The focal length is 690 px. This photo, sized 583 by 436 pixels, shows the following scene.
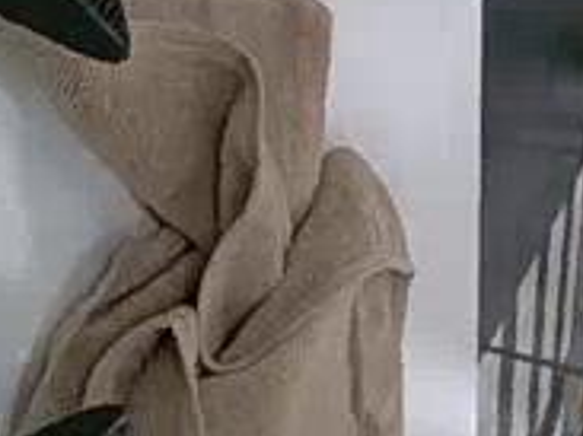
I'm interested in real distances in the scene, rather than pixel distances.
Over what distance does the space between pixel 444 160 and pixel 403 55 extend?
0.412 feet

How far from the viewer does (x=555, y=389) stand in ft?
22.272

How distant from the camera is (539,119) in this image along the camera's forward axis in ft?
14.495

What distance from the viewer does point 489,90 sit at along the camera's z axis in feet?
10.933

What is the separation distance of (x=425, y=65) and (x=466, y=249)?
0.722ft

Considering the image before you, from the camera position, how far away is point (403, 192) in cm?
53.3

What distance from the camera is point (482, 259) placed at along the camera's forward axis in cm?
373.1

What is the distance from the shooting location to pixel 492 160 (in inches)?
142.13

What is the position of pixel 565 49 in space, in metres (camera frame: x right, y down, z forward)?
(1.998, -1.240, 4.821)

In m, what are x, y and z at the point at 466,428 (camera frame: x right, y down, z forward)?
(0.202, 0.244, 0.772)

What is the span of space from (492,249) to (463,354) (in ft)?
10.883

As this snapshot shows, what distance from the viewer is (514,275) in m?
4.483

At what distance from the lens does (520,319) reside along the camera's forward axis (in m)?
4.807

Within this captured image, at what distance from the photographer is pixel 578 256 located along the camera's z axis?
6.686 metres

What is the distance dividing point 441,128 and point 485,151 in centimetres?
302.2

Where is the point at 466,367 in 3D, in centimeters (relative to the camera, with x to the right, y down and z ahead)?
(19.3, 16.5, 73.6)
